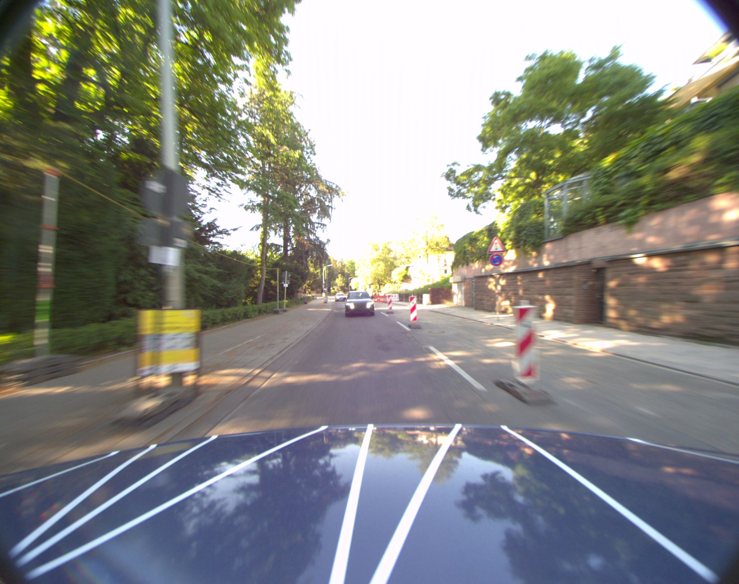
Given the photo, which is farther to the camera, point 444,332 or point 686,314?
point 444,332

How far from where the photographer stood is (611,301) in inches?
329

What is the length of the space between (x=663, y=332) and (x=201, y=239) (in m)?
20.3

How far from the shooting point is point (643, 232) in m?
7.94

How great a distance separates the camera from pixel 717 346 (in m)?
5.84

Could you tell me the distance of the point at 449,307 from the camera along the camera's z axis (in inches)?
891

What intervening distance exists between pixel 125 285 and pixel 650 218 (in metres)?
15.7

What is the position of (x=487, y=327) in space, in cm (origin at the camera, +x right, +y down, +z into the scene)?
(509, 142, 1135)

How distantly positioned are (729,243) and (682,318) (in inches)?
76.5

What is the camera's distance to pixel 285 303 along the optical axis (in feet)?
69.3

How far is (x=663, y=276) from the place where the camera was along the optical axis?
694 centimetres

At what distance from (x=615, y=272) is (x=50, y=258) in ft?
47.5

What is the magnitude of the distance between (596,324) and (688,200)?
4.58m

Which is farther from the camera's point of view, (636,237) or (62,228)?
(636,237)

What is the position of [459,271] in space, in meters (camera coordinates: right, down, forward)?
(7.97, -2.11, 23.45)

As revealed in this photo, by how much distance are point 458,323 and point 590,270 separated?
5428 mm

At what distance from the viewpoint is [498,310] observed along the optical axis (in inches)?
589

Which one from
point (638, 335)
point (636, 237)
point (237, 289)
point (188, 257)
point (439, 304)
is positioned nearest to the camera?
point (638, 335)

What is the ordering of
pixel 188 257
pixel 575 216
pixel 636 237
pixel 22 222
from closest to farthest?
pixel 22 222, pixel 636 237, pixel 575 216, pixel 188 257

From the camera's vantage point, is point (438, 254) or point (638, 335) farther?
point (438, 254)

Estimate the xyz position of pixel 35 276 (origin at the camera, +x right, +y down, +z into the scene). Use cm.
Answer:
(-663, -36, 513)

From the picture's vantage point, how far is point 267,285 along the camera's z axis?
2276 centimetres

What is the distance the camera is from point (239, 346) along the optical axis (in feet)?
25.4
